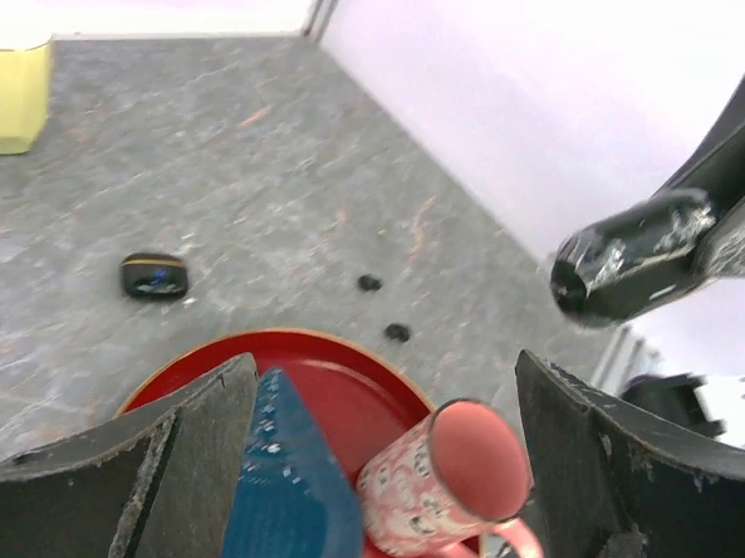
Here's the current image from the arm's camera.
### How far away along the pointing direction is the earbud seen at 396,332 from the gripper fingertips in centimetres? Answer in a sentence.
Counting only the direction the gripper points, the earbud seen at 396,332 is ahead of the jaw tips by 23.2 cm.

